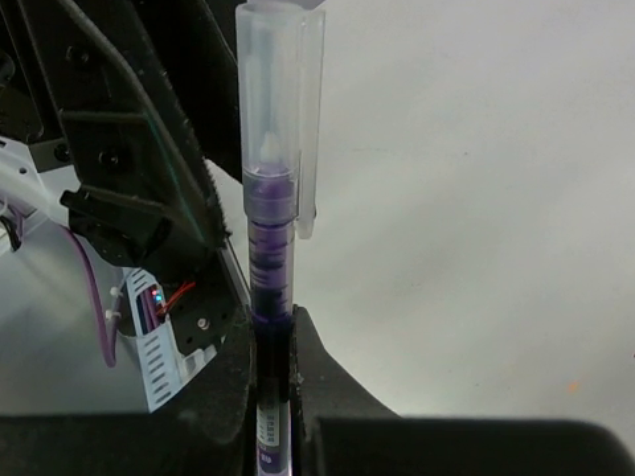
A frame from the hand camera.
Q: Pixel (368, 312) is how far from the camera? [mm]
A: Measured from the camera, pixel (368, 312) is 405 millimetres away.
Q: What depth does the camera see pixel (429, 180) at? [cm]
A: The distance from the camera to pixel (429, 180) is 44.4 centimetres.
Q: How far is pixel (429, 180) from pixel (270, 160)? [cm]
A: The real-world distance between pixel (429, 180) and pixel (270, 160) is approximately 36.5 centimetres.
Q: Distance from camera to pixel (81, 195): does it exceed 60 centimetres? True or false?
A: false
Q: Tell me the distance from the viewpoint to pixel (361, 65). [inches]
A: The z-distance from the camera to pixel (361, 65) is 22.2 inches.
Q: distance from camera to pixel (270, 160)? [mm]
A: The range from the camera to pixel (270, 160) is 95 millimetres.
